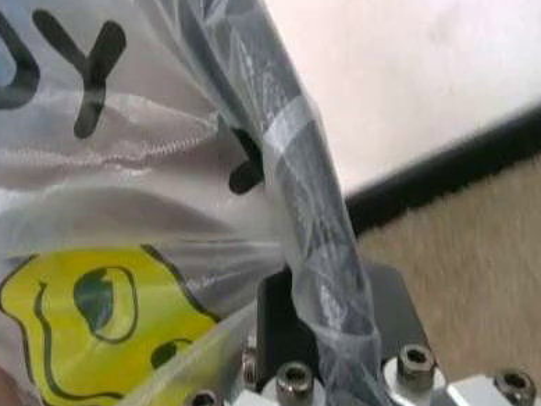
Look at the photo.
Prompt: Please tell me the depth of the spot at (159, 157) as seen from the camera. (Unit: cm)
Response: Approx. 14.1 cm

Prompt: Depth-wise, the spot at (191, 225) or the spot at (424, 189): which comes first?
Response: The spot at (191, 225)

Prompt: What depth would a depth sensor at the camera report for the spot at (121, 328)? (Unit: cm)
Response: Approx. 13.1 cm

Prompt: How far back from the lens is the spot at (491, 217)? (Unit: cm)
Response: Approx. 47.5 cm

